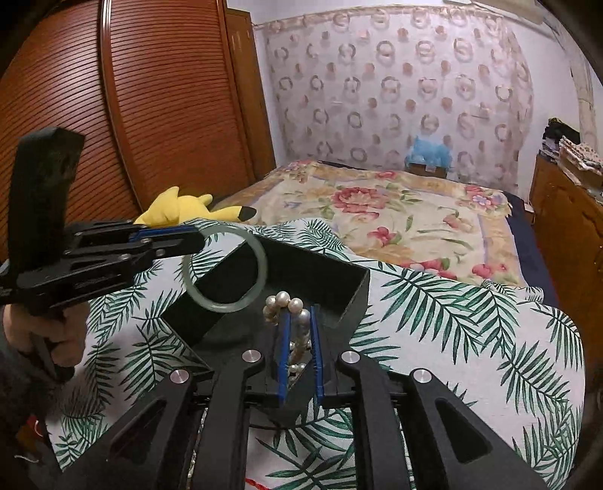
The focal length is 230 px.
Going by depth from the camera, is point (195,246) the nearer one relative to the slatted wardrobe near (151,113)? yes
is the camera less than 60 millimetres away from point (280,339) no
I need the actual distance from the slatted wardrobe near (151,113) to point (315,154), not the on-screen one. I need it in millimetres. 1618 millimetres
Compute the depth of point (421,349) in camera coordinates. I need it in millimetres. 165 millimetres
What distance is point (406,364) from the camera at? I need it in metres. 0.16 metres
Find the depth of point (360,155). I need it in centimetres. 186 centimetres
